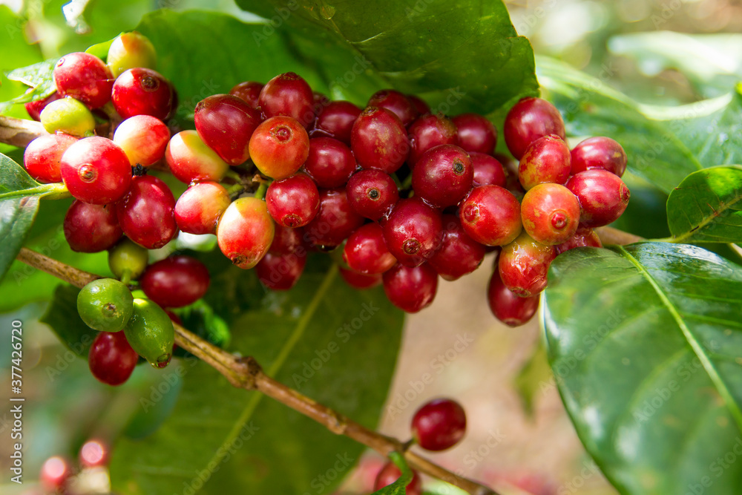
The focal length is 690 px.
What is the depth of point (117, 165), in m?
0.13
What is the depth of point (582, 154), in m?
0.14
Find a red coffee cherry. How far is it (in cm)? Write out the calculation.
Pixel: (148, 212)
Edges: (142, 176), (153, 248)
Apparent size = sqrt((153 - 142)**2 + (248 - 176)**2) = 73 px
Actual size ~ 1.5 cm
Depth = focal length * actual size / apparent size = 690 * 1.5 / 73 = 14.2 cm
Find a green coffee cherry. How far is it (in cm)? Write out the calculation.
Pixel: (150, 332)
Edges: (139, 299), (162, 367)
Apparent size = sqrt((162 - 139)**2 + (367 - 299)**2) = 72 px
Actual size ~ 1.4 cm
Depth = focal length * actual size / apparent size = 690 * 1.4 / 72 = 13.4 cm
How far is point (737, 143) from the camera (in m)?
0.18
